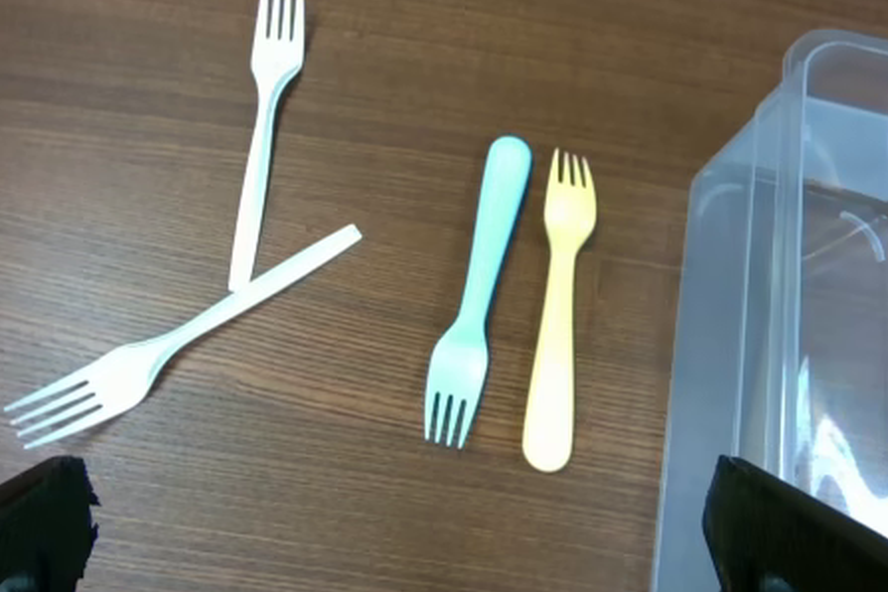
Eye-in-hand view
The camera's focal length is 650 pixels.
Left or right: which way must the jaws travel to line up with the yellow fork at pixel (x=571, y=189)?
right
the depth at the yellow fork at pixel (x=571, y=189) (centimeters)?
32.0
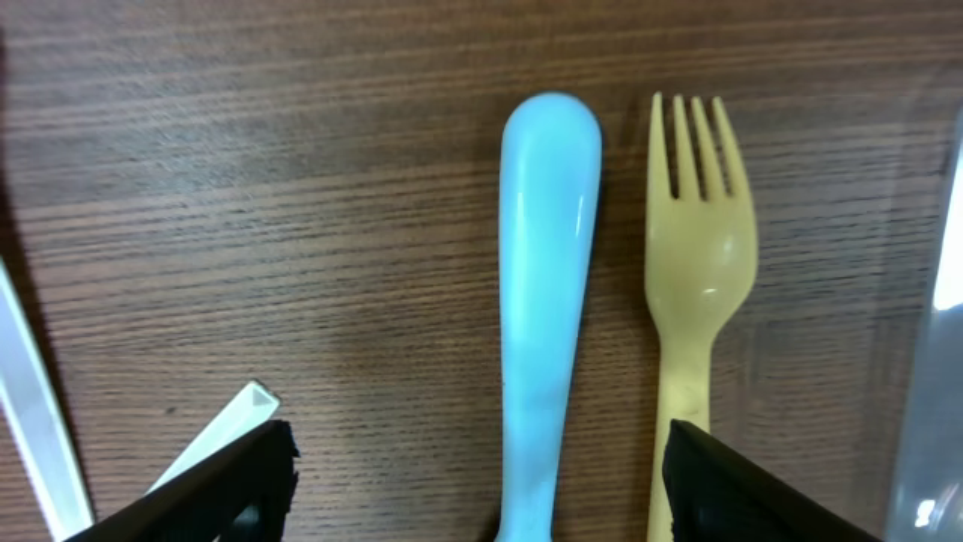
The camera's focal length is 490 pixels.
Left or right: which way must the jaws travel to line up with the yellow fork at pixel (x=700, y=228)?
right
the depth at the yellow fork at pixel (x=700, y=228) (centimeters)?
11.1
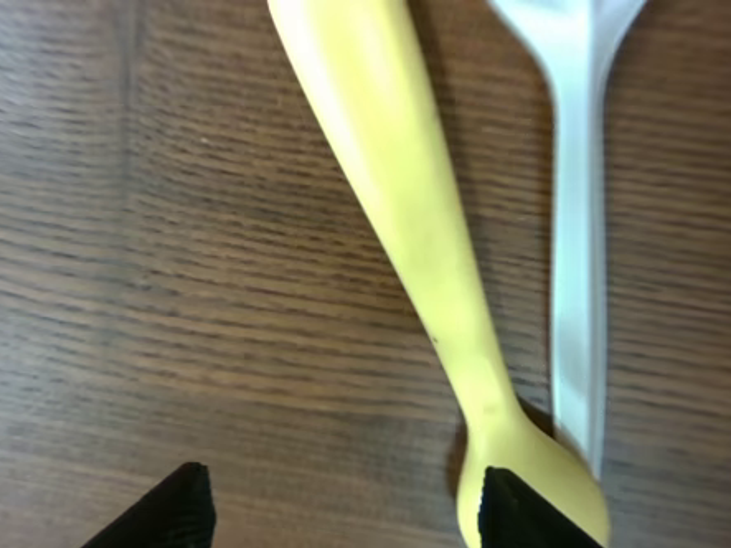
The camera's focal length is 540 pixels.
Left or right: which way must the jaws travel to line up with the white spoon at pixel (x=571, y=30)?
right
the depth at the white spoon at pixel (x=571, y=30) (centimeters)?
9.4
